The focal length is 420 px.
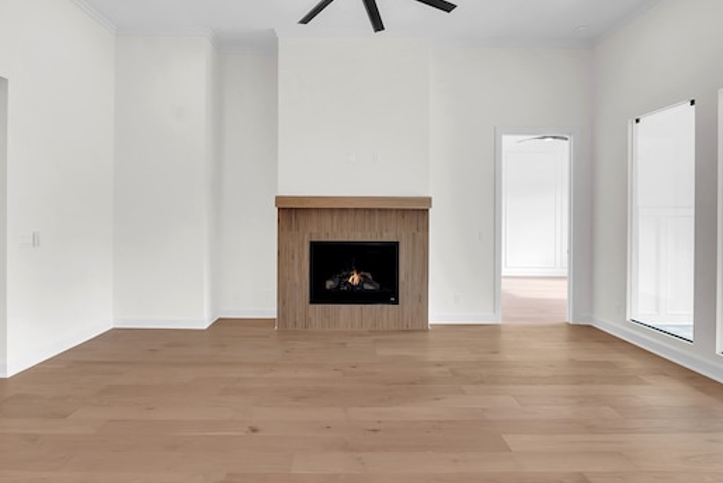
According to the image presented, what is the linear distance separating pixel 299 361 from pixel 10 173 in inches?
102

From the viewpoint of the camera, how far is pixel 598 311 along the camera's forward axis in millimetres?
4673

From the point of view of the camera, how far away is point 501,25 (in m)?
4.29

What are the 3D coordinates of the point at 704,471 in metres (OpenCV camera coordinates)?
(1.55, 1.04, 1.96)

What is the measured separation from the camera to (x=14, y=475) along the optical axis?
187 centimetres

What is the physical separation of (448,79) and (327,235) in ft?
7.36

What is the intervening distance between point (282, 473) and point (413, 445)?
0.66 m

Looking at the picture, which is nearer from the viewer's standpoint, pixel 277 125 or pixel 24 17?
pixel 24 17

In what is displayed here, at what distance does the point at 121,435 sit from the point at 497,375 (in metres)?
2.45

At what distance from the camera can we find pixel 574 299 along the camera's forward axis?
4.80 meters

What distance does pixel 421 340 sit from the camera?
13.5 ft

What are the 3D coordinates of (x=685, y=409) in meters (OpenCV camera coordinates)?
(1.97, 1.01, 2.61)

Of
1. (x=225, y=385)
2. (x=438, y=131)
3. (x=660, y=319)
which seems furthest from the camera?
(x=438, y=131)

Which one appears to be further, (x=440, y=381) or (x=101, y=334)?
(x=101, y=334)

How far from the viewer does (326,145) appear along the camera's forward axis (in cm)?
446

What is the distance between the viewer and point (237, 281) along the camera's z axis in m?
4.96

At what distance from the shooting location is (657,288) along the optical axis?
3.88m

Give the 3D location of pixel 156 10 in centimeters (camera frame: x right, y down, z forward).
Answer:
(-199, -224, 392)

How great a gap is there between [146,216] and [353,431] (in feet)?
11.0

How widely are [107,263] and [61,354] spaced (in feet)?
3.49

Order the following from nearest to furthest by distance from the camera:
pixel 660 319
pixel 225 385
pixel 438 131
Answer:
pixel 225 385 → pixel 660 319 → pixel 438 131

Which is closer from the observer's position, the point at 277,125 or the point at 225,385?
the point at 225,385

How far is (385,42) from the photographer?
443 centimetres
